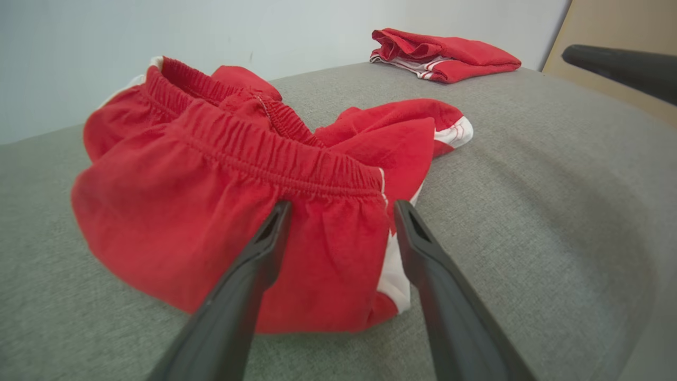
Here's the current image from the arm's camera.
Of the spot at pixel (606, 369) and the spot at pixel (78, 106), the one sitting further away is the spot at pixel (78, 106).
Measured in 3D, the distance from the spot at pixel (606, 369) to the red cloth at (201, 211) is 18.5 centimeters.
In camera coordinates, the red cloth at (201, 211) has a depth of 10.5 centimeters.
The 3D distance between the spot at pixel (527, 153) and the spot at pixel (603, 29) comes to 127.1 centimeters.
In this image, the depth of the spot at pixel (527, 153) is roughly 21.3 centimeters.
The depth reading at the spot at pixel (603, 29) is 92.3 centimeters.
